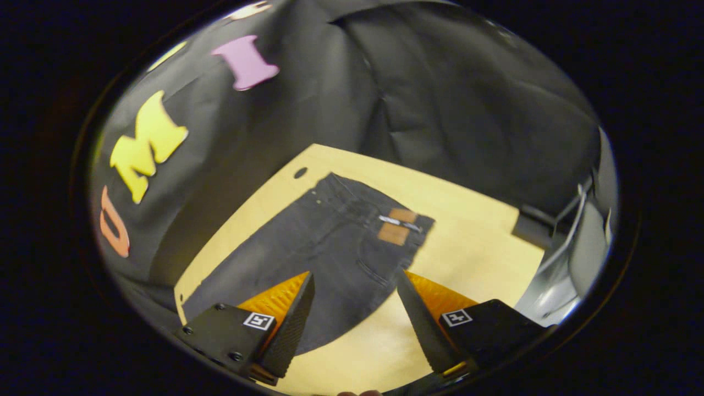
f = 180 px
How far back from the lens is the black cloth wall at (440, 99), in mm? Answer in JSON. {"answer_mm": 537}
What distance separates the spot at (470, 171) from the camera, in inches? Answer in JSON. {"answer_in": 27.4}
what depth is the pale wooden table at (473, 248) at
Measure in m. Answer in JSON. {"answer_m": 0.198}
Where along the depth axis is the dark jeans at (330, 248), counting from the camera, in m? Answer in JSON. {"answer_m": 0.273}
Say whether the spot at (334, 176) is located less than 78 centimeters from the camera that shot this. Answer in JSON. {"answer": true}
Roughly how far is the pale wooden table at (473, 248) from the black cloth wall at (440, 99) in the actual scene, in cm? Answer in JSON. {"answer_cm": 67.0}
